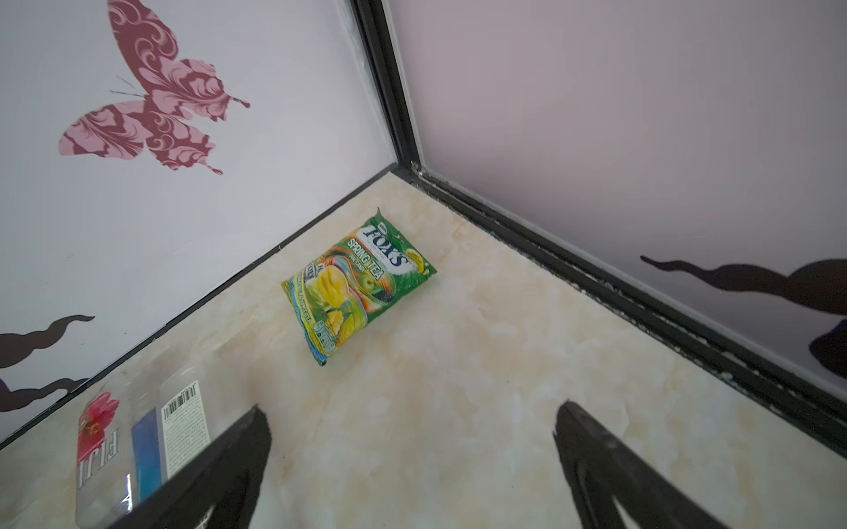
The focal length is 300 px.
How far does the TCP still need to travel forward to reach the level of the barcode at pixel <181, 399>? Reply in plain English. The barcode at pixel <181, 399> is 4.4 inches ahead.
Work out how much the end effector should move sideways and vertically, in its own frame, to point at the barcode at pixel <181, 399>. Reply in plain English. It's 7.6 inches to the left and 5.2 inches down in the gripper's frame.
